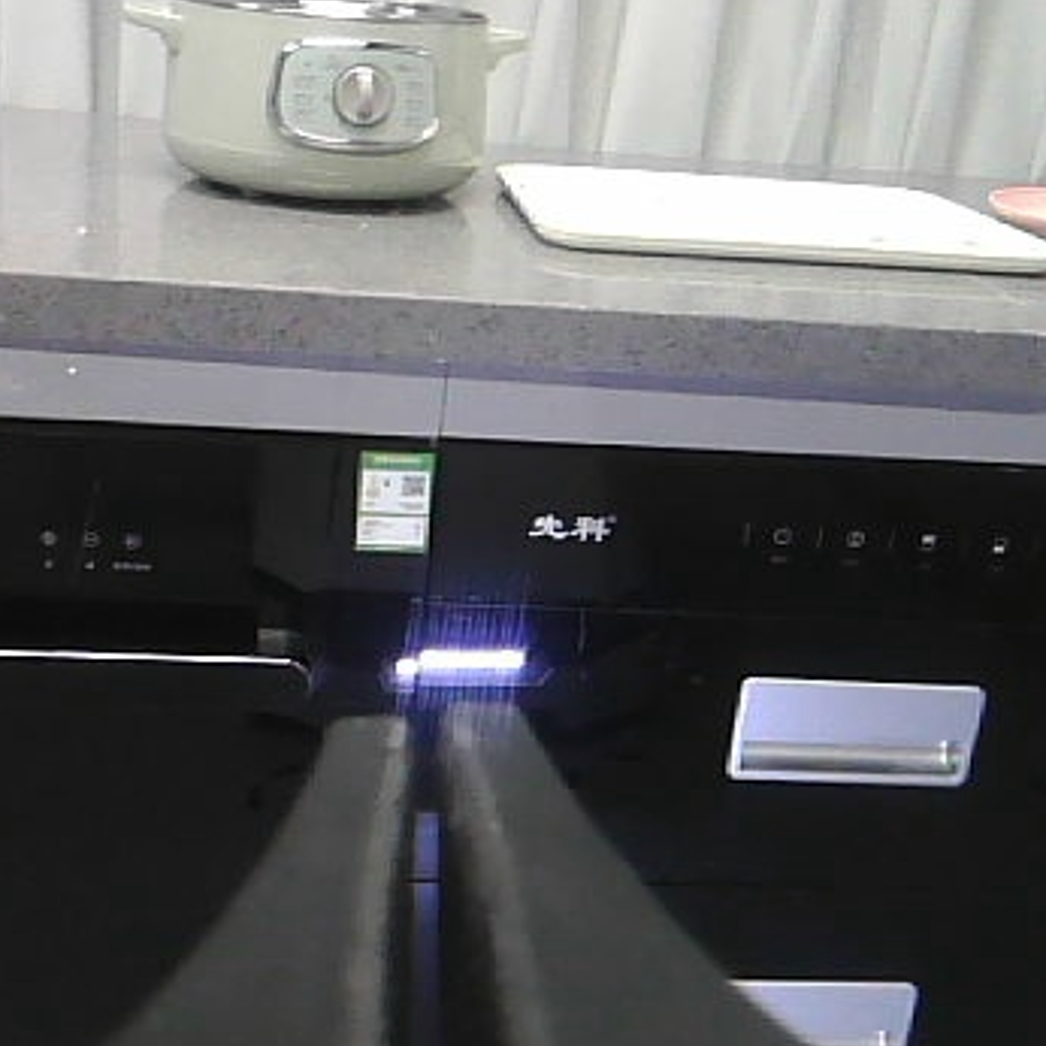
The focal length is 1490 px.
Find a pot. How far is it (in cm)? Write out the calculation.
Position in the image: (343, 98)
Endpoints: (169, 86), (485, 106)
Apparent span = √((485 − 169)² + (106 − 86)²) = 317 px
Actual span ≈ 23.1 cm
Distance = focal length × actual span / apparent span = 1490 × 23.1 / 317 = 108.6 cm
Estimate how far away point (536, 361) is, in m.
0.880
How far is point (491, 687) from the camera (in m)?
0.963
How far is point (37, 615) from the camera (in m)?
0.920
